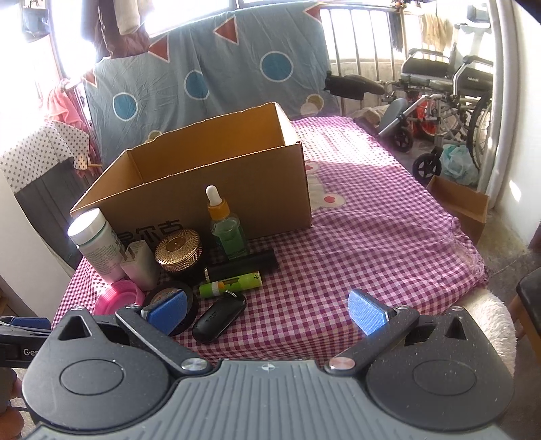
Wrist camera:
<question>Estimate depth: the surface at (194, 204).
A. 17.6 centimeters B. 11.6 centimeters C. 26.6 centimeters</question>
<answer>C. 26.6 centimeters</answer>
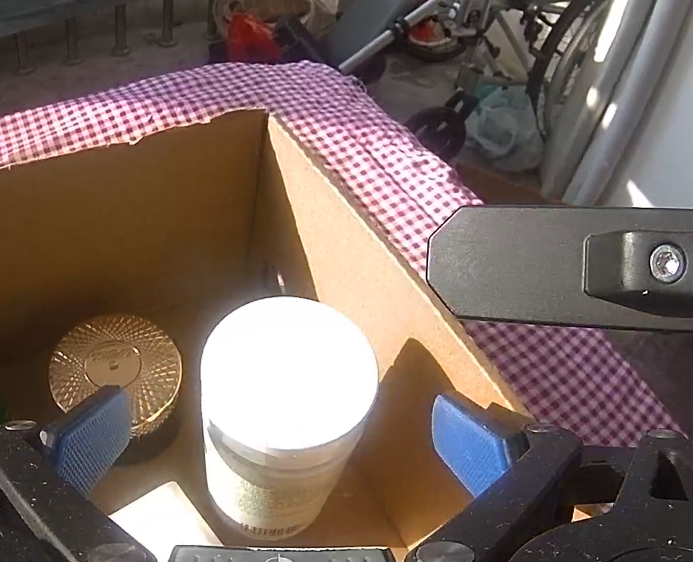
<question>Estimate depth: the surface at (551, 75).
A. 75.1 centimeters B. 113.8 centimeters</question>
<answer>B. 113.8 centimeters</answer>
